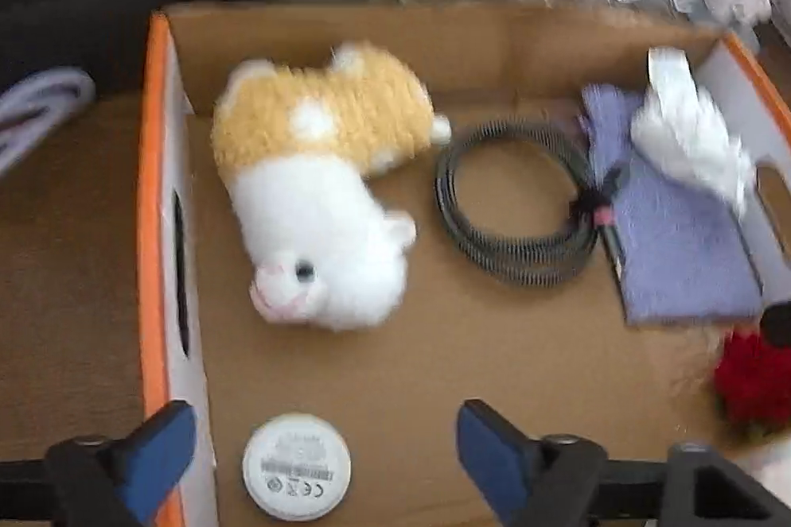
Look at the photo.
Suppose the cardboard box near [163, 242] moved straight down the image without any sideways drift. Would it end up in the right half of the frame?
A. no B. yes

A

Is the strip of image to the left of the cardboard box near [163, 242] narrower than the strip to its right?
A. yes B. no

A

